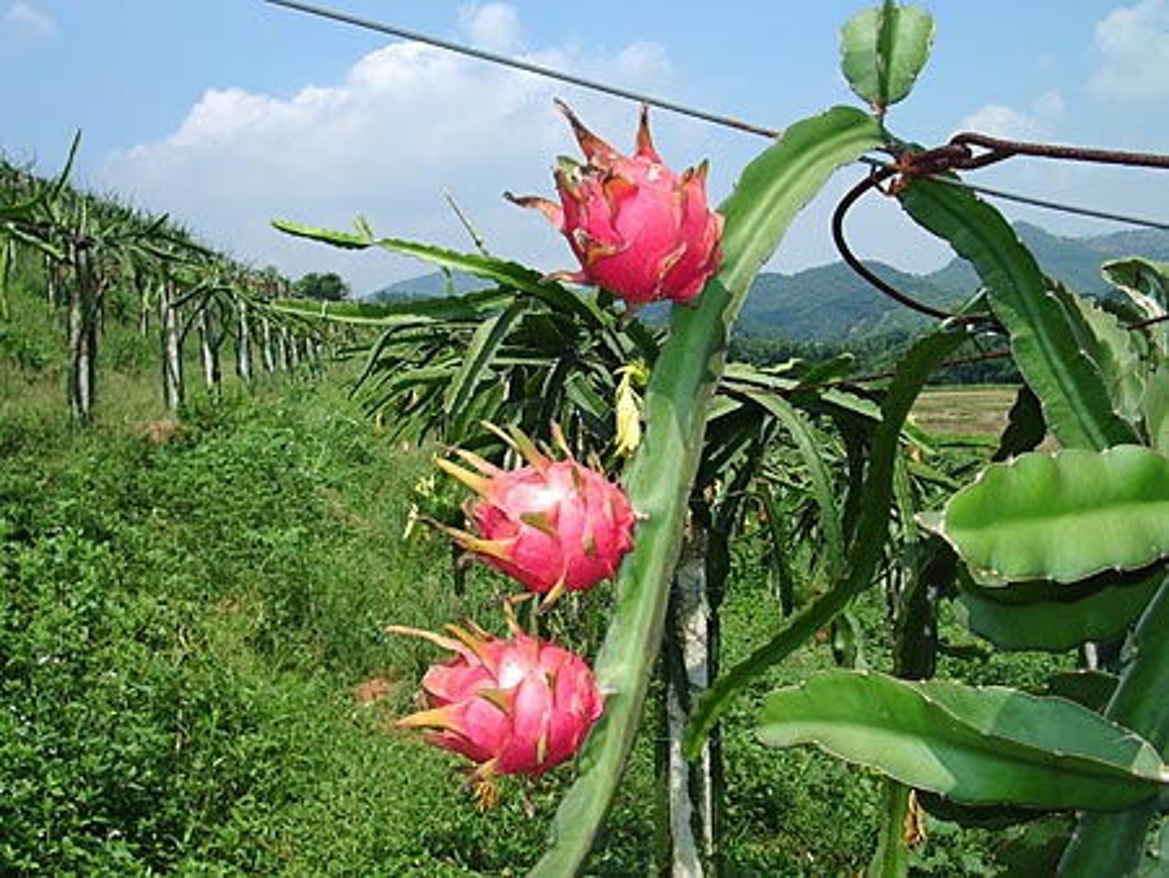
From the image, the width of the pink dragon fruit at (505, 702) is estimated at 9.4 centimeters.
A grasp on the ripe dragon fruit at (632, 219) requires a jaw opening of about 9.6 centimeters.
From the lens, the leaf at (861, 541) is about 142.7 centimeters away.
